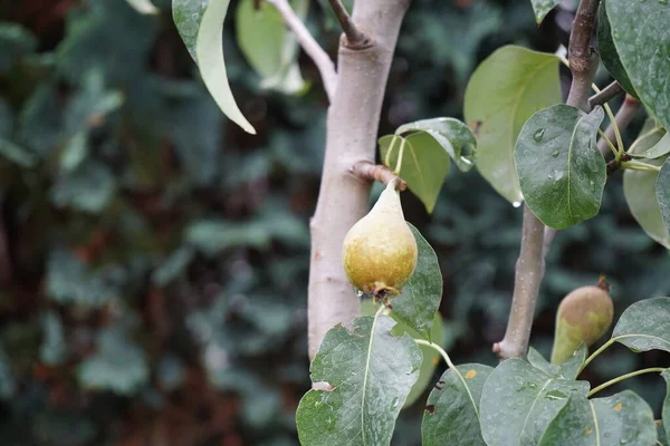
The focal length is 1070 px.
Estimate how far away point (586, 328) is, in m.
0.705
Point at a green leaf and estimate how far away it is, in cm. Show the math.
Pixel: (507, 109)
Edges: (489, 182), (523, 48)
Apparent span = sqrt((523 - 489)**2 + (182 - 48)**2) = 138 px
Real span ~ 10.0 cm
Depth = focal length * real span / apparent span = 1070 * 10.0 / 138 = 77.5 cm
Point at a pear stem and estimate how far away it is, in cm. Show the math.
Pixel: (377, 174)
Edges: (353, 165), (407, 184)
Apparent span = sqrt((407 - 353)**2 + (184 - 165)**2) = 57 px
Real span ~ 3.6 cm
Depth = focal length * real span / apparent span = 1070 * 3.6 / 57 = 67.6 cm
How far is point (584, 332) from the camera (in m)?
0.705
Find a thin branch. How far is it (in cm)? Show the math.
Pixel: (524, 290)
Edges: (513, 357), (536, 217)
Apparent span = sqrt((536 - 513)**2 + (357 - 217)**2) = 142 px
Real span ~ 9.0 cm
Depth = focal length * real span / apparent span = 1070 * 9.0 / 142 = 67.8 cm
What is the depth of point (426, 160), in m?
0.757
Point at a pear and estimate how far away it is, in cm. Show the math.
Pixel: (381, 249)
Edges: (373, 297), (391, 182)
Apparent span = sqrt((391 - 373)**2 + (297 - 182)**2) = 116 px
Real span ~ 6.4 cm
Depth = focal length * real span / apparent span = 1070 * 6.4 / 116 = 59.0 cm
